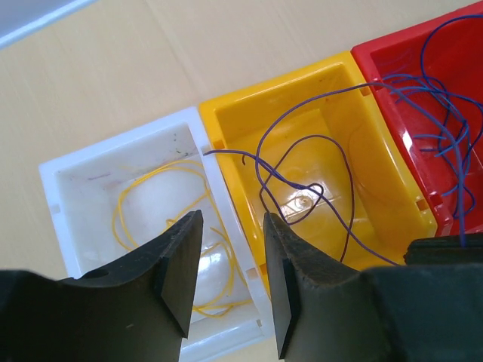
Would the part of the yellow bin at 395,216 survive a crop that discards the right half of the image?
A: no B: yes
A

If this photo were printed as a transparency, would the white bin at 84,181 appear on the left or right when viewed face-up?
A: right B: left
B

